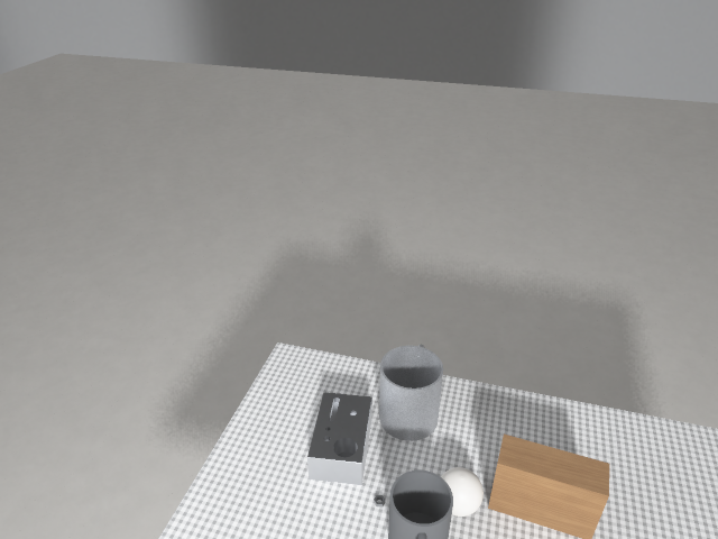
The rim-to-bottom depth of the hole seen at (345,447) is 2.9 cm.
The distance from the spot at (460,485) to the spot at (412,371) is 19.8 cm.
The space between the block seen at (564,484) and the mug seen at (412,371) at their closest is 10.6 cm.
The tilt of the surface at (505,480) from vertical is 0°.
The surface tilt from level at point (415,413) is 90°.
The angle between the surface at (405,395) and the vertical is 0°.
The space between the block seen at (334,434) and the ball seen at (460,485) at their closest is 9.7 cm.
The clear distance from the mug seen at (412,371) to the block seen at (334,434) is 1.1 cm.
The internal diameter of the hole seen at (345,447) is 3.1 cm.
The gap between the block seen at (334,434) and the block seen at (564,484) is 16.2 cm.
